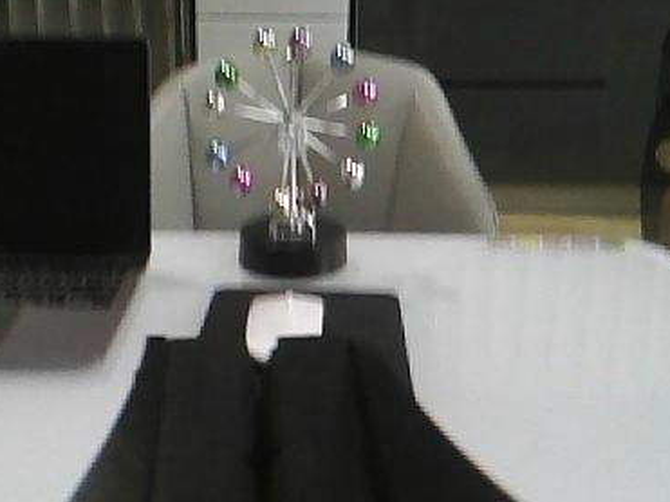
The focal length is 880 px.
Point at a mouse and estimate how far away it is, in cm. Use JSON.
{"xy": [279, 315], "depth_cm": 66.4}
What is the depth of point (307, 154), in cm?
85.6
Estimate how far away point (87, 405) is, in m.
0.600
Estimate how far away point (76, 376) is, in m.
0.641
